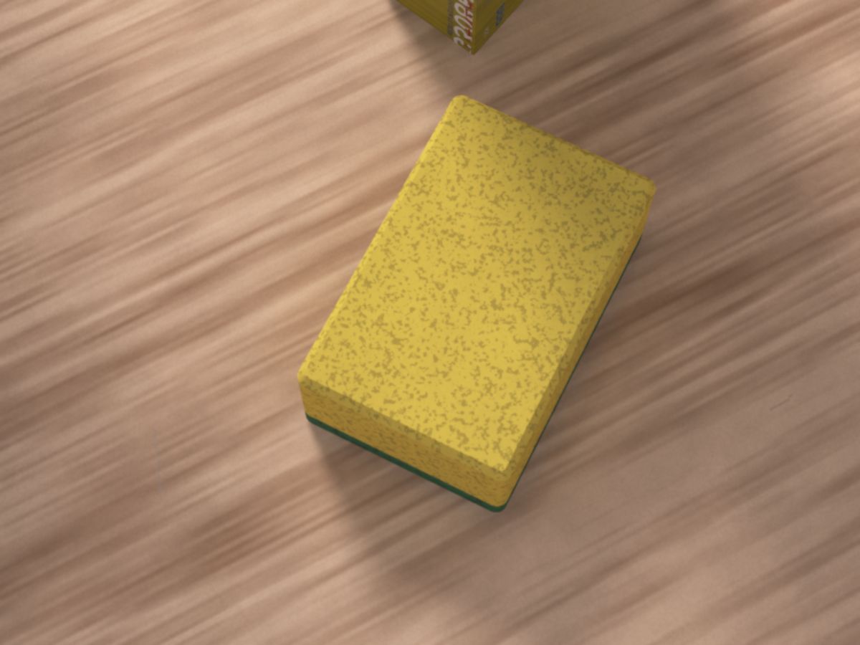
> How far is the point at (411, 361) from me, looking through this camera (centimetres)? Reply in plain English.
The range from the camera to the point at (411, 361) is 45.1 centimeters.
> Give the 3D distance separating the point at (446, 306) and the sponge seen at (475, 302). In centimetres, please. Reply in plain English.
The segment joining the point at (446, 306) and the sponge seen at (475, 302) has a length of 0.8 centimeters.
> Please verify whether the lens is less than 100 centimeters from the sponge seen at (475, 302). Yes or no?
Yes.
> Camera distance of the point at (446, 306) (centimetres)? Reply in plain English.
Relative to the camera, the point at (446, 306) sits at a depth of 45.7 centimeters.
